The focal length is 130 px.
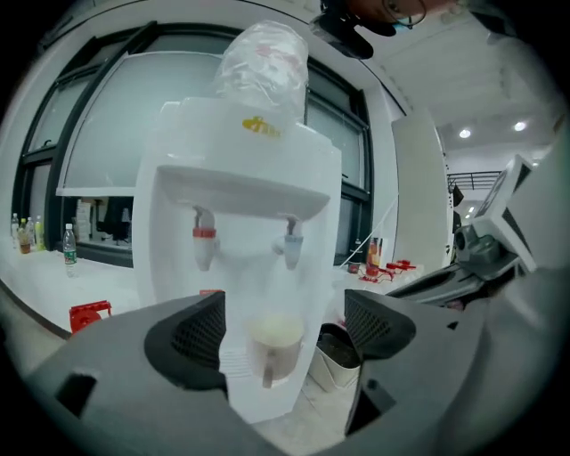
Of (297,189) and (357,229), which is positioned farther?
(357,229)

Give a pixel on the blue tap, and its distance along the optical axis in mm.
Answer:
[290, 249], 164 mm

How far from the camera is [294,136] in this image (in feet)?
0.556

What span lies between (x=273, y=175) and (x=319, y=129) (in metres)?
1.136

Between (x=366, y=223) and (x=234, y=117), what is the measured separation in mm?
1387

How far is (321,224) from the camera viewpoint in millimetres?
219

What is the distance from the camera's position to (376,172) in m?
1.144

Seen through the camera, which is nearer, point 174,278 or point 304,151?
point 174,278

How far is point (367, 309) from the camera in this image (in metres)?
0.056

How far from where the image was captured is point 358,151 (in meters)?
1.199

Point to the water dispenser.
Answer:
(240, 179)

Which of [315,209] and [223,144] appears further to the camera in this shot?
[315,209]

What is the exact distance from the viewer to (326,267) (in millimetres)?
214

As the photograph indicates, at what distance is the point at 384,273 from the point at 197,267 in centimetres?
86.2

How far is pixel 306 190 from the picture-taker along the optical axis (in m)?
0.187

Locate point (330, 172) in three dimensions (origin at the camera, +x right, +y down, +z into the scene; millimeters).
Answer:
(73, -91, 205)

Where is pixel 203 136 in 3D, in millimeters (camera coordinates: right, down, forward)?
(-94, -103, 121)

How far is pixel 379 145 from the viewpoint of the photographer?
1.084 meters

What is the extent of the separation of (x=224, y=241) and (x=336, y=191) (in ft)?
0.622

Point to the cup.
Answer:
[274, 346]
